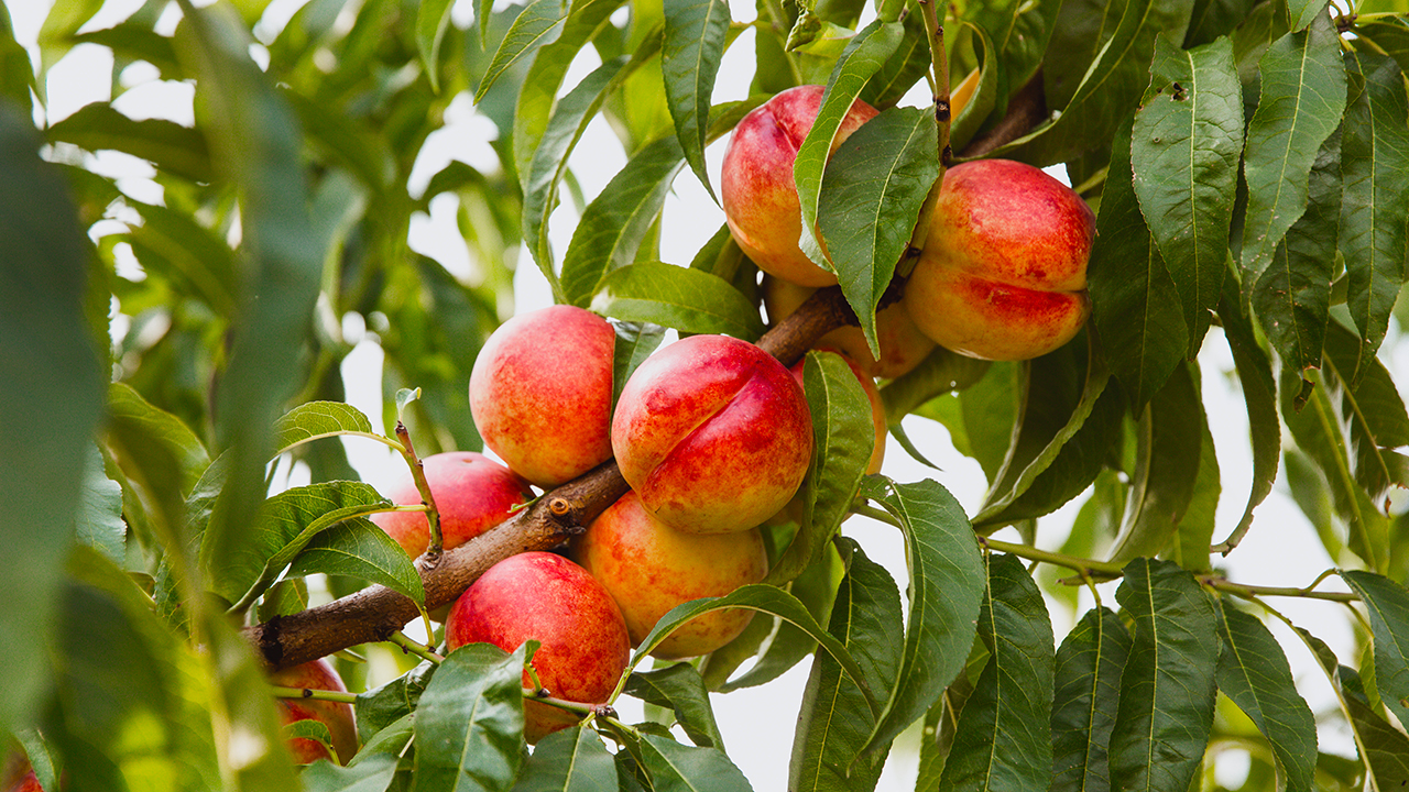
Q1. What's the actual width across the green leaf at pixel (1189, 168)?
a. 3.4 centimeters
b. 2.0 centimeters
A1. a

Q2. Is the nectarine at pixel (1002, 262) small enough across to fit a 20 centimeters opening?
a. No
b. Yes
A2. b

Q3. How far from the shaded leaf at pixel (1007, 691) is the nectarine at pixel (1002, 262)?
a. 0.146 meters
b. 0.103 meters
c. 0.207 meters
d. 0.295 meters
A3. a

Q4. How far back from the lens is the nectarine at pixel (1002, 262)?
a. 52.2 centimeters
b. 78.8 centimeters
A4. a

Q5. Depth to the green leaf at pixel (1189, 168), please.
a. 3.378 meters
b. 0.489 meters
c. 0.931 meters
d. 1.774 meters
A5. b

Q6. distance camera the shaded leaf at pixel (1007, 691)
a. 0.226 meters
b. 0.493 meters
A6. b

